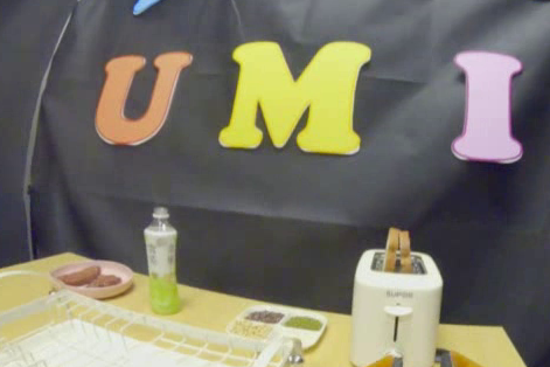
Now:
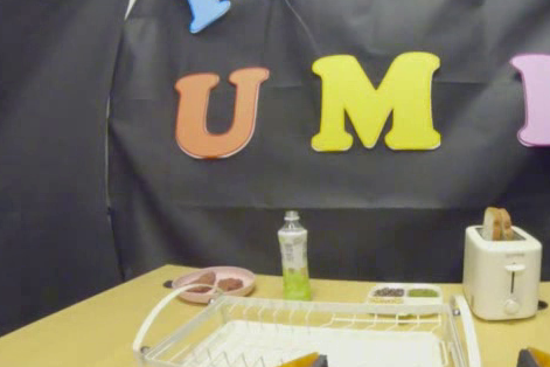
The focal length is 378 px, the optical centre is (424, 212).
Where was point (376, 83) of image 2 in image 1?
[296, 74]
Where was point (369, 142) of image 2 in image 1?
[280, 140]
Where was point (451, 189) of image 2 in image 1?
[364, 204]
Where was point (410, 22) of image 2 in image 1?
[348, 11]
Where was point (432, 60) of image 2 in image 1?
[362, 52]
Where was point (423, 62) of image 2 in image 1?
[351, 54]
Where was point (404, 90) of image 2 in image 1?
[326, 84]
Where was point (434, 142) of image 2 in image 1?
[353, 146]
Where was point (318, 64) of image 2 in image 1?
[239, 51]
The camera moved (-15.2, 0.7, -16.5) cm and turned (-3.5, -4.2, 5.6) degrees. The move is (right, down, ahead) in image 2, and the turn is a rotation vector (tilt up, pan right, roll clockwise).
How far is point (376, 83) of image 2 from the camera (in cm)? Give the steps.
Same point in image 1: (296, 74)
Lens distortion: too large to triangulate
Estimated depth ≈ 98.4 cm
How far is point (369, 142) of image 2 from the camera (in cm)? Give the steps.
Same point in image 1: (280, 140)
Lens distortion: too large to triangulate
Estimated depth ≈ 99.7 cm
